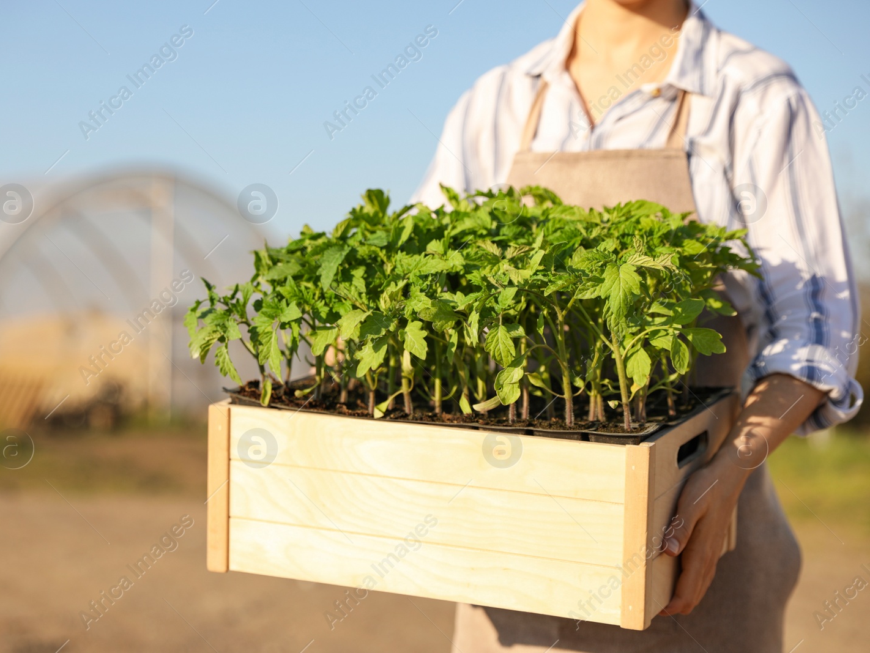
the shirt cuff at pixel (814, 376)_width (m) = 0.107
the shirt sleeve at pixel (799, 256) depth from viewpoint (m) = 1.160
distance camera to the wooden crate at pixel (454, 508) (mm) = 992
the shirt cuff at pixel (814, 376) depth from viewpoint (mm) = 1110
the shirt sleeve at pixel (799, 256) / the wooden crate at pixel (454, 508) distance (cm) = 44.3
